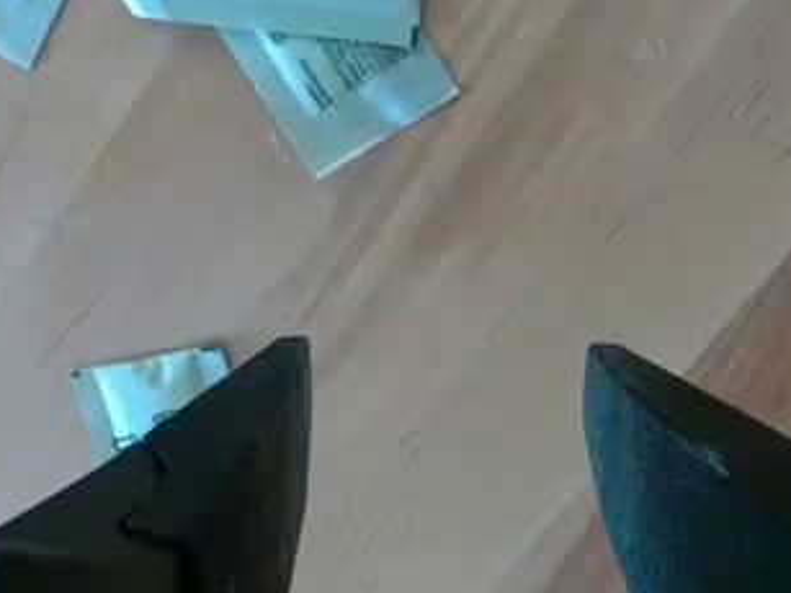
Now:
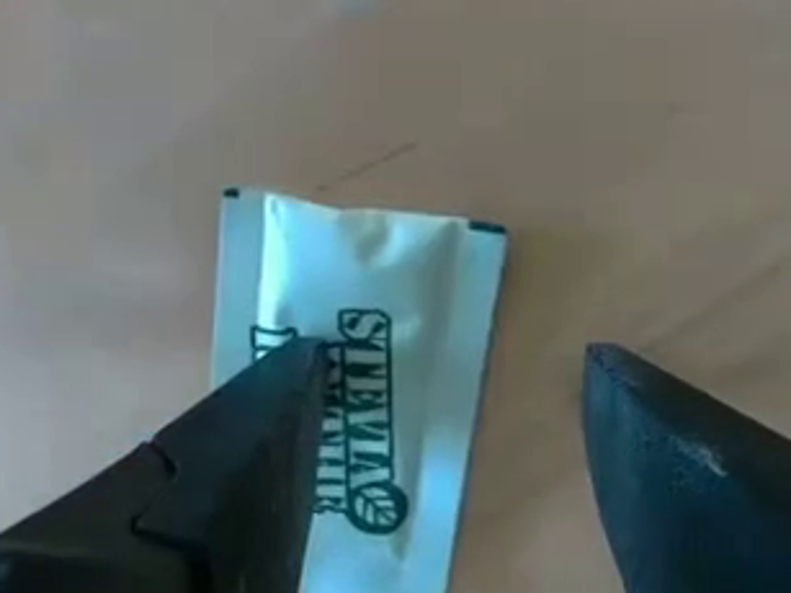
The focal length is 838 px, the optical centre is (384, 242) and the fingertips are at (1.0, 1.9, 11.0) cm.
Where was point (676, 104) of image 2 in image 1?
[223, 235]
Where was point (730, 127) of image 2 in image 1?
[254, 237]
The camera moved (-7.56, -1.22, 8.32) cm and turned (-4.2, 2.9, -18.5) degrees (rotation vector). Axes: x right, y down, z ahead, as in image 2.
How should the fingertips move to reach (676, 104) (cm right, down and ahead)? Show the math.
Same point in image 1: (223, 235)
Lens distortion: small
Corrected for the turn = (223, 235) rotated by (4.2, -2.9, 18.5) degrees = (199, 116)
Parallax in x = 199 - 676 = -477 px
Pixels from centre = 199 - 384 = -185 px
Depth = (focal length × move right - pixels from centre × move ahead) / parallax = (838 × (-7.56) - (-185) × 8.32) / (-477) = (-6335.28 - (-1539.2)) / (-477) = -4796.08 / (-477) = 10.1 cm
Right of the camera = (x - centre x) × depth / focal length = (676 - 384) × 10.1 / 838 = 3.5 cm
Down from the camera = (y - centre y) × depth / focal length = (104 - 242) × 10.1 / 838 = -1.7 cm
From the fingertips = (right, down, depth) - fingertips = (3.5, -1.7, 10.1) - (1.0, 1.9, 11.0) = (2.5, -3.6, -0.9) cm
If I closed now, would that point be between the fingertips? no
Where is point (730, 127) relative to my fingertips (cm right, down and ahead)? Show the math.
Same point in image 1: (254, 237)
Lens distortion: small
Corrected for the turn = (254, 237) rotated by (4.2, -2.9, 18.5) degrees = (229, 128)
Parallax in x = 229 - 730 = -501 px
Pixels from centre = 229 - 384 = -155 px
Depth = (focal length × move right - pixels from centre × move ahead) / parallax = (838 × (-7.56) - (-155) × 8.32) / (-501) = (-6335.28 - (-1289.6)) / (-501) = -5045.68 / (-501) = 10.1 cm
Right of the camera = (x - centre x) × depth / focal length = (730 - 384) × 10.1 / 838 = 4.2 cm
Down from the camera = (y - centre y) × depth / focal length = (127 - 242) × 10.1 / 838 = -1.4 cm
From the fingertips = (right, down, depth) - fingertips = (4.2, -1.4, 10.1) - (1.0, 1.9, 11.0) = (3.2, -3.3, -0.9) cm
If I closed now, would that point be between the fingertips? no
